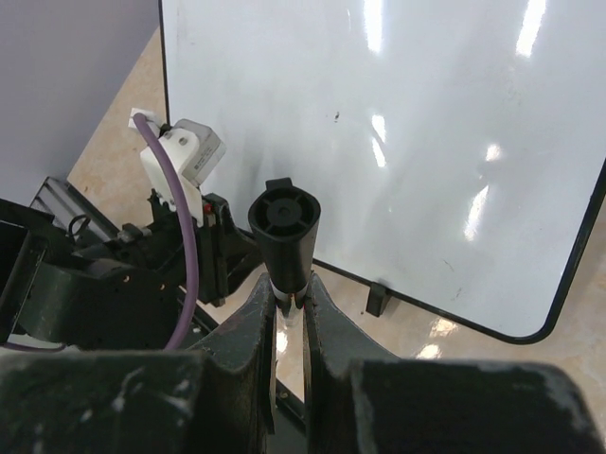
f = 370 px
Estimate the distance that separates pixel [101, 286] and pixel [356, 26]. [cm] 24.7 centimetres.
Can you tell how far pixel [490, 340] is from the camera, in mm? 287 millimetres.
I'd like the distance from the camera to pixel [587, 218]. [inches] 8.3 inches.
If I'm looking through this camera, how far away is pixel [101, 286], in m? 0.210 metres.
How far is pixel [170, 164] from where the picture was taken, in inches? 9.6 inches.
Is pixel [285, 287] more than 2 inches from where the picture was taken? Yes.
